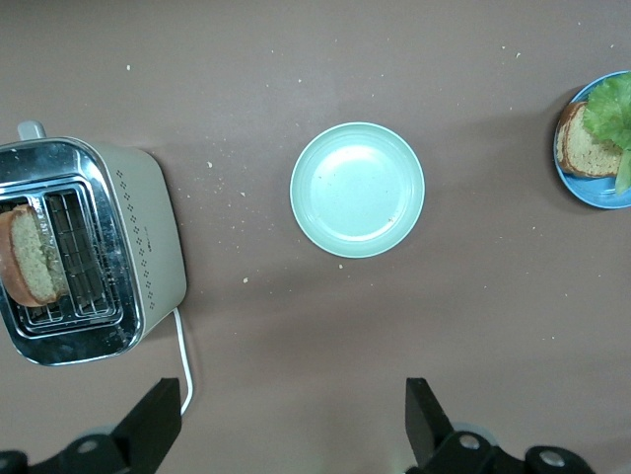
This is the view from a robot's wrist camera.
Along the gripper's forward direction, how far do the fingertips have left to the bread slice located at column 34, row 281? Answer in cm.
22.4 centimetres
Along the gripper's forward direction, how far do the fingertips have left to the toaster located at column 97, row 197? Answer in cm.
24.7 centimetres
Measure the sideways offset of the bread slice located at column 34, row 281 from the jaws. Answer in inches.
left by 11.1 inches
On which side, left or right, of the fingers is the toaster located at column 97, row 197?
left
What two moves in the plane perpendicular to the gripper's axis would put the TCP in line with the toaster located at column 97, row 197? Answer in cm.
left by 22.5 centimetres, up by 8.8 centimetres
